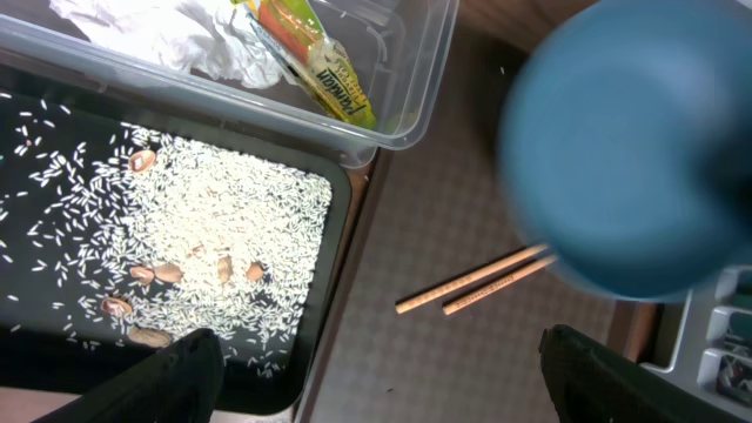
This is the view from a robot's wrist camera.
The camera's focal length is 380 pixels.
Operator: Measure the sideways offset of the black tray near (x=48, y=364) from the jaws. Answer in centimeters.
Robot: 22.4 cm to the left to line up with the black tray near (x=48, y=364).
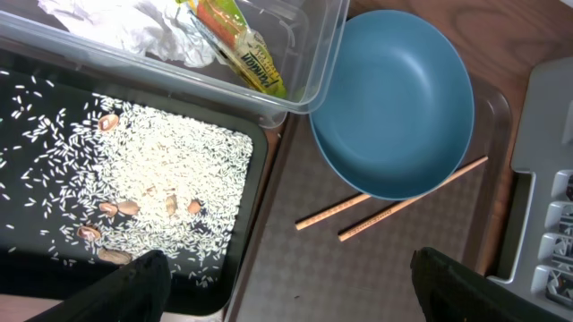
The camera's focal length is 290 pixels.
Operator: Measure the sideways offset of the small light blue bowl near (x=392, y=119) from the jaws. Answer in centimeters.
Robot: 12.8 cm to the right to line up with the small light blue bowl near (x=392, y=119).
